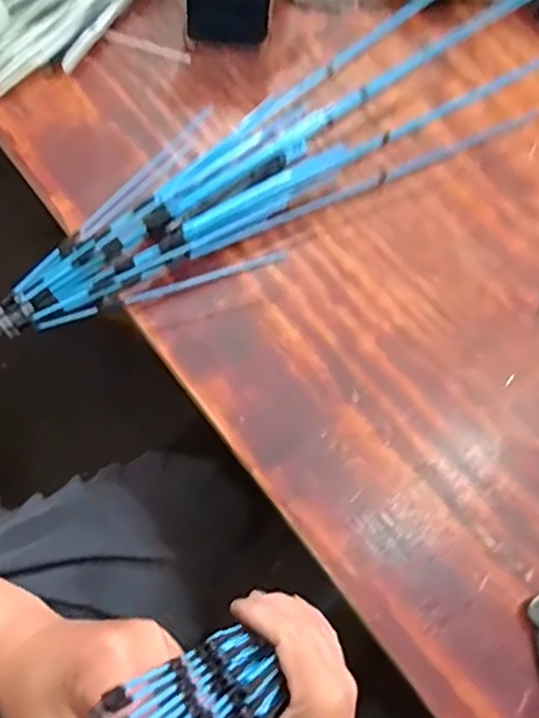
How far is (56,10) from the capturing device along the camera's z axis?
1.851 ft

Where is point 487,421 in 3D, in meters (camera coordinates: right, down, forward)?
(0.163, 0.048, 0.480)

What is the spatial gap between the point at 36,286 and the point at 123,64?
0.812 ft

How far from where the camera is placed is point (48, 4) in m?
0.562

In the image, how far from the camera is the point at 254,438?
45.6 centimetres

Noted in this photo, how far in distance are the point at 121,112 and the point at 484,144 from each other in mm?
317

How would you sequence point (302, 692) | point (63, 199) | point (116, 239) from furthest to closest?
point (63, 199) > point (116, 239) > point (302, 692)

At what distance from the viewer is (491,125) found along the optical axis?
59.0 centimetres

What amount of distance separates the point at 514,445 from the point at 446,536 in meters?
0.088

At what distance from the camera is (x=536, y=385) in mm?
496

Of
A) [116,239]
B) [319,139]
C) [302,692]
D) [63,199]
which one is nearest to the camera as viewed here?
[302,692]

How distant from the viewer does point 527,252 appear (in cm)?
54.4

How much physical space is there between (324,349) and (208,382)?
9.2cm

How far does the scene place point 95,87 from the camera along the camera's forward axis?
56.3 cm

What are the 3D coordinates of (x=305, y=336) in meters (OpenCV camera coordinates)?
(0.027, -0.016, 0.490)

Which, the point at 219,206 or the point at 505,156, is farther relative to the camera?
the point at 505,156

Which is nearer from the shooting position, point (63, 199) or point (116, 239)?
point (116, 239)

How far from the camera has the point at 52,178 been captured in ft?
1.725

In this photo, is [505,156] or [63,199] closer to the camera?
[63,199]

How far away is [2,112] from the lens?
0.547m

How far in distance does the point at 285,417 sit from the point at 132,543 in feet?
0.643

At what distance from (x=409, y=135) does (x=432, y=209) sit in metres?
0.081

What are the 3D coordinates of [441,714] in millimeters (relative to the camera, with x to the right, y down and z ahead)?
(111, 230, 401)
